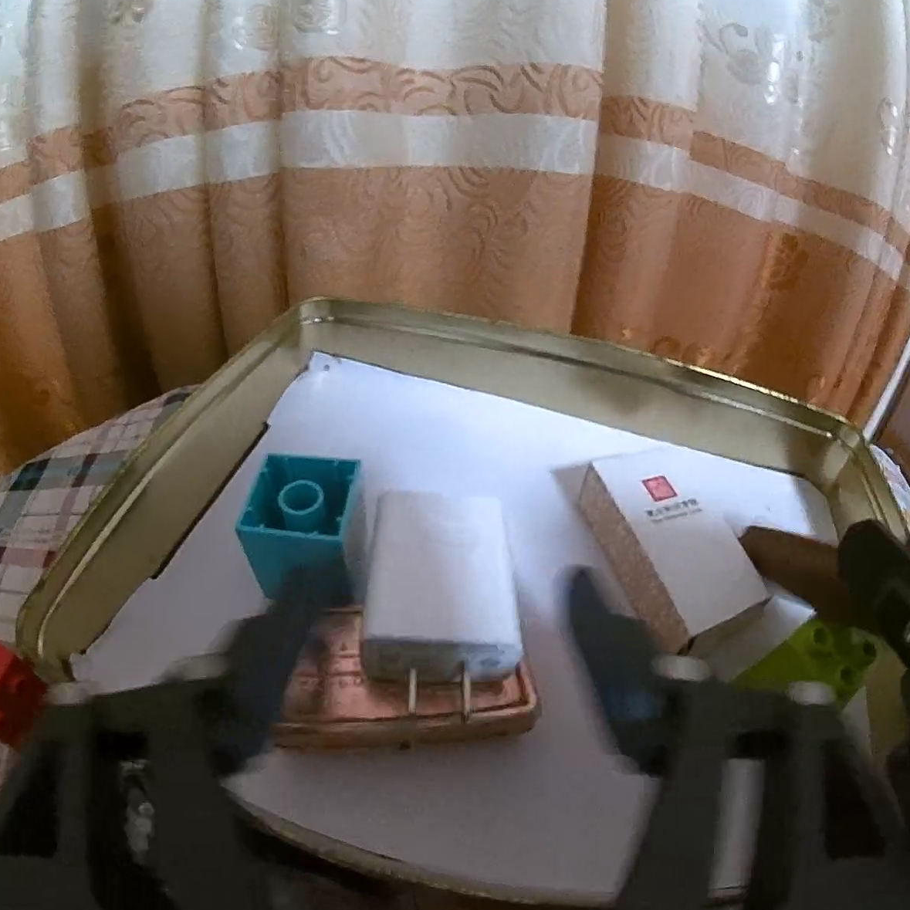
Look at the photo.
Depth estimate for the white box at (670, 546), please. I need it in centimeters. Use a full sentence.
The white box at (670, 546) is at a depth of 14.1 centimeters.
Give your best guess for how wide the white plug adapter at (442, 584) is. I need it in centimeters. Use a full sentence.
In reality, the white plug adapter at (442, 584) is 3.9 centimeters wide.
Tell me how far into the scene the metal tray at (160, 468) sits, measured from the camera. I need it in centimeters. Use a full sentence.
From the viewpoint of this photo, the metal tray at (160, 468) is 14.7 centimeters away.
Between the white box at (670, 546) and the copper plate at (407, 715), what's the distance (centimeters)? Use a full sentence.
Between the white box at (670, 546) and the copper plate at (407, 715), the distance is 9.8 centimeters.
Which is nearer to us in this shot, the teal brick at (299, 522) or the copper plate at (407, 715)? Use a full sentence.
Of the copper plate at (407, 715) and the teal brick at (299, 522), the one nearer the lens is the copper plate.
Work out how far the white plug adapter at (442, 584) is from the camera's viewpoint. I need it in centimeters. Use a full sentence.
The white plug adapter at (442, 584) appears at a camera distance of 11.6 centimeters.
